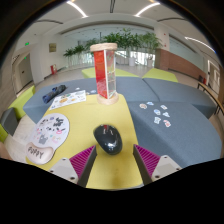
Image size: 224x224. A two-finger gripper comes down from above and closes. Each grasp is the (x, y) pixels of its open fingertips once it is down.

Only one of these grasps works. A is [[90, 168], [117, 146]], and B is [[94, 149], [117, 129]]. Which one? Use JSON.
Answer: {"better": "B", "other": "finger_hits_object"}

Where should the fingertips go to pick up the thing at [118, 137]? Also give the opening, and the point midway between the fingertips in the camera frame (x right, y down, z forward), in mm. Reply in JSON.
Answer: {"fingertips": [[95, 147], [121, 133]], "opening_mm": 82, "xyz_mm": [-9, 76, 223]}

